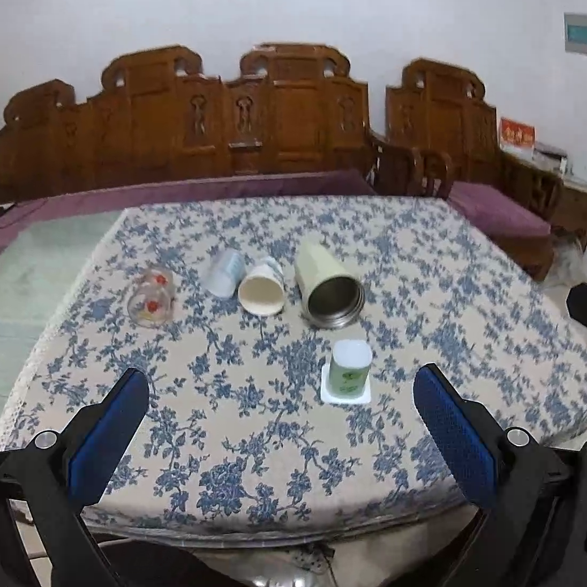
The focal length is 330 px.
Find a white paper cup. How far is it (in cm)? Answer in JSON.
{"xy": [262, 287], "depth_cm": 49.8}
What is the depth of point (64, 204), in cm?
129.5
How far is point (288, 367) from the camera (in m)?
0.426
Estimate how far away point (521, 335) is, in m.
0.458
